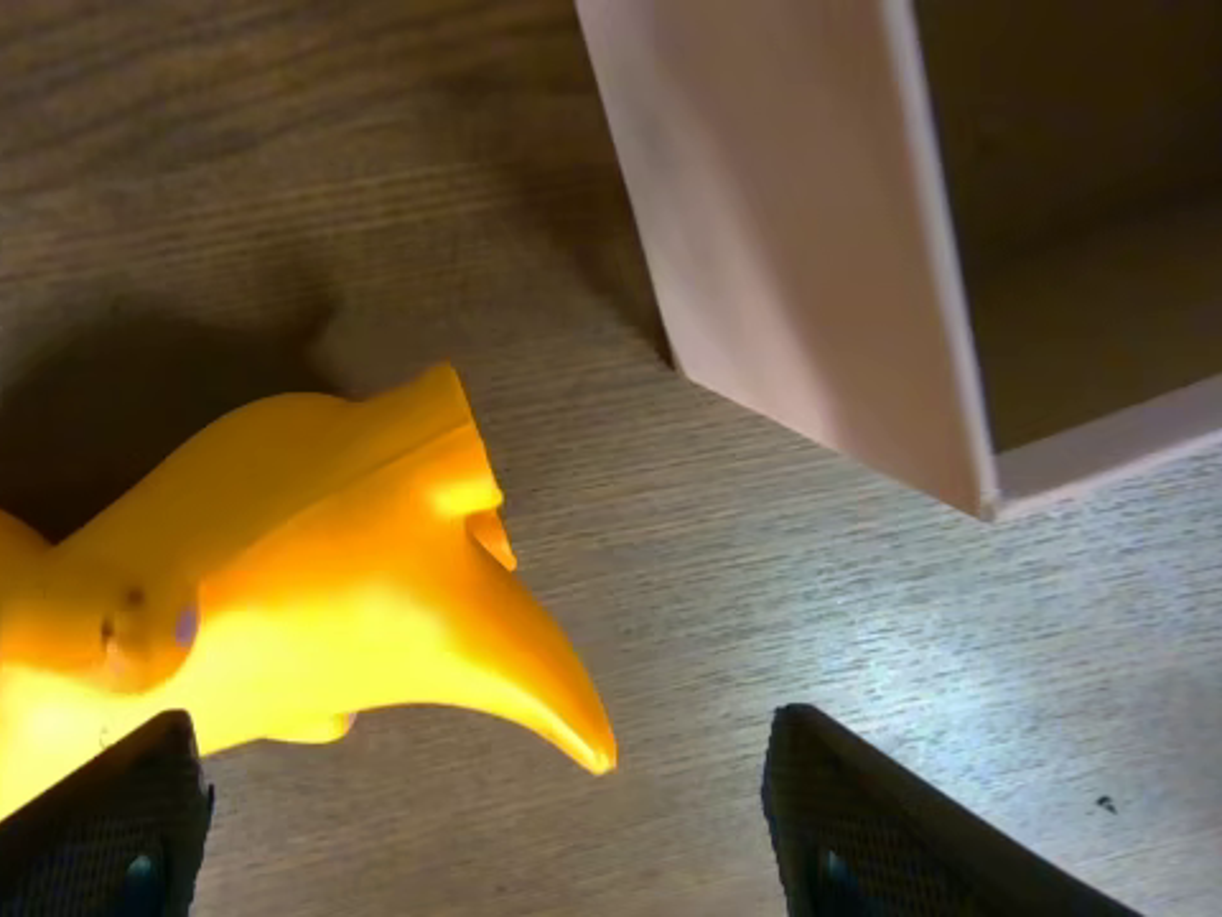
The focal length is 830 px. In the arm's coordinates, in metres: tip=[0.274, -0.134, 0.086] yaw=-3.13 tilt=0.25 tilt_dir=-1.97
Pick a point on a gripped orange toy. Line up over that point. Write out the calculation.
Gripped orange toy: pixel (283, 594)
Spot straight below the gripper: (463, 611)
Offset right in the picture ≈ -0.029 m
Offset up in the picture ≈ 0.004 m
Picture right, in the arm's axes = (cos(yaw), sin(yaw)) = (cos(-3.13), sin(-3.13)) = (-1.000, -0.012)
Picture up, in the arm's axes = (-sin(yaw), cos(yaw)) = (0.012, -1.000)
Move = offset right · picture right + offset up · picture up = -0.029 · (-1.000, -0.012) + 0.004 · (0.012, -1.000) = (0.029, -0.004) m
New position = tip + move = (0.274, -0.134) + (0.029, -0.004) = (0.303, -0.138) m
Distance to move = √(0.029² + (-0.004)²) = 0.029 m
Already lined up (within 0.02 m)? 0.029 ≥ 0.02, so no
